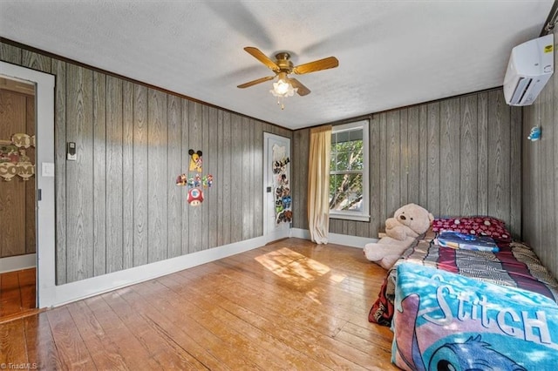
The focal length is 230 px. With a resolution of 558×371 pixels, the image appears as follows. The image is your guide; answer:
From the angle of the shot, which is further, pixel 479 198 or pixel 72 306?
pixel 479 198

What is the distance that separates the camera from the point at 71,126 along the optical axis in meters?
2.28

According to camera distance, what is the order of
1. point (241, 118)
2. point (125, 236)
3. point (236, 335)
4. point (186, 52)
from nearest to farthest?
point (236, 335) → point (186, 52) → point (125, 236) → point (241, 118)

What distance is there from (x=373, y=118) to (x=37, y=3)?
4103mm

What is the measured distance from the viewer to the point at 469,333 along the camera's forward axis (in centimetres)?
117

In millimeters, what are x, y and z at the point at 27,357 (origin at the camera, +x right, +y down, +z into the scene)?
(-1675, 1147, 1509)

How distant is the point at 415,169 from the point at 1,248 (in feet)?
19.5

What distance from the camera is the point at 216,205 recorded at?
3.59 meters

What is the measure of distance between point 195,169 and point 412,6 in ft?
9.61

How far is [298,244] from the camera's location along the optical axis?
14.5 ft

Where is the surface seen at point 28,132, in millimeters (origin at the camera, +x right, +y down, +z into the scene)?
(-3526, -742, 3188)

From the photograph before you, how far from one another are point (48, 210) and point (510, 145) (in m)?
5.22

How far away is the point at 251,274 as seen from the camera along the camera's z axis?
2.93 meters

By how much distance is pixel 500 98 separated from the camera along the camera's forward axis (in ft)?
9.62

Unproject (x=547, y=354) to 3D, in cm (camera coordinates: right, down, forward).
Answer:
(119, 75, 100)

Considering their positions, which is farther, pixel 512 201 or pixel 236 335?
pixel 512 201

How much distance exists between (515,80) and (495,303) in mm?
1928

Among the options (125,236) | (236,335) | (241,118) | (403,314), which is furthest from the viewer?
(241,118)

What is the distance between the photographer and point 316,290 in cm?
249

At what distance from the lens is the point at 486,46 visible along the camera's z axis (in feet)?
6.71

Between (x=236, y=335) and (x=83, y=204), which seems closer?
(x=236, y=335)

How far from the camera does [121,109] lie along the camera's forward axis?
260 centimetres

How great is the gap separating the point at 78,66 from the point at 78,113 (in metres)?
0.48
